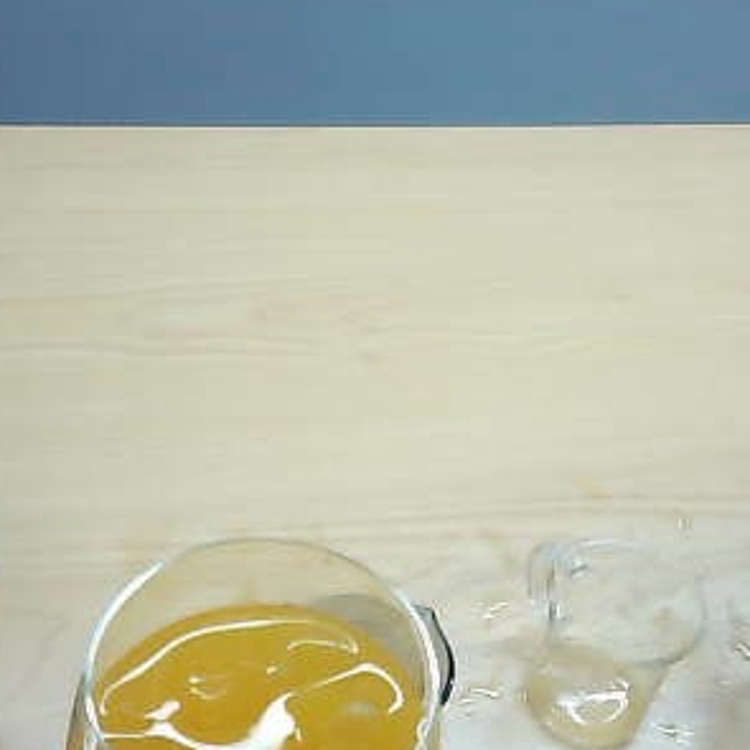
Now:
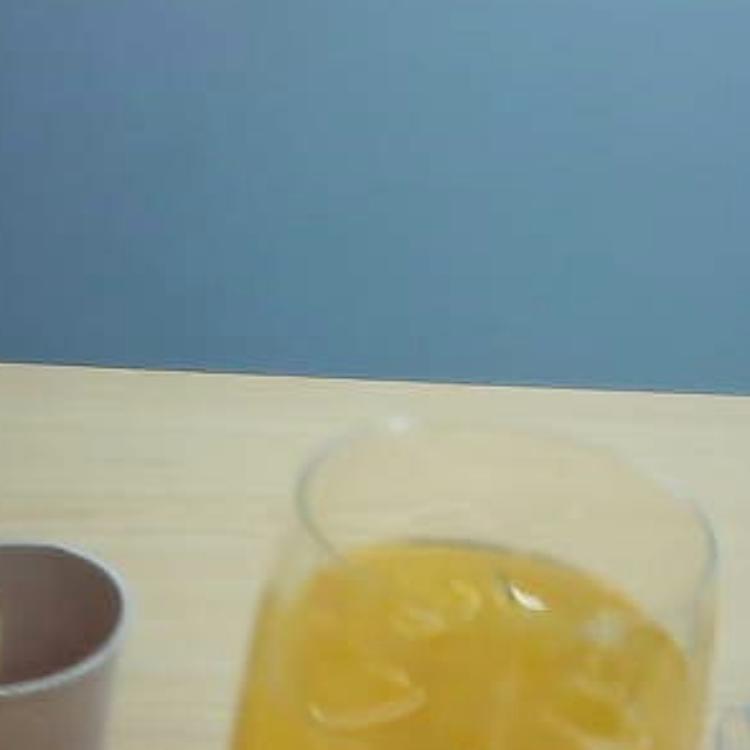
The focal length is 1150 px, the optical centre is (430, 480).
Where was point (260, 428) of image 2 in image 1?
[107, 206]
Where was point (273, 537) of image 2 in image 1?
[127, 348]
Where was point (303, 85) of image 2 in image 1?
out of view
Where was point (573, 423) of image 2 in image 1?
[430, 177]
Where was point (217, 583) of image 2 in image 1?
[75, 408]
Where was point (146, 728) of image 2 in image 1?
[18, 579]
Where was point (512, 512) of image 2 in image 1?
[364, 301]
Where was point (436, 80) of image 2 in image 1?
out of view
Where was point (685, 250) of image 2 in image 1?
out of view
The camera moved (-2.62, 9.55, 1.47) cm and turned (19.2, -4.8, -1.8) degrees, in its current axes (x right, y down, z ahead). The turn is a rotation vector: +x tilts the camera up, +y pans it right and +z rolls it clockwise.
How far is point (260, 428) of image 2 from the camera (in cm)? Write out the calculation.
In image 1: (107, 206)
Lens distortion: small
Corrected for the turn = (107, 206) rotated by (-19.2, 4.8, 1.8) degrees = (218, 590)
Parallax in y = 590 - 428 = 162 px
Pixels from centre = 590 - 480 = 110 px
Depth = (focal length * move down - pixels from centre * move ahead) / parallax = (1150 * 9.55 - 110 * 1.47) / 162 = (10982.5 - 161.7) / 162 = 10820.8 / 162 = 66.8 cm
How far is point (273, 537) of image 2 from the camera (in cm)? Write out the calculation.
In image 1: (127, 348)
Lens distortion: small
Corrected for the turn = (127, 348) rotated by (-19.2, 4.8, 1.8) degrees = (223, 729)
Parallax in y = 729 - 537 = 192 px
Pixels from centre = 729 - 480 = 249 px
Depth = (focal length * move down - pixels from centre * move ahead) / parallax = (1150 * 9.55 - 249 * 1.47) / 192 = (10982.5 - 366.03) / 192 = 10616.47 / 192 = 55.3 cm
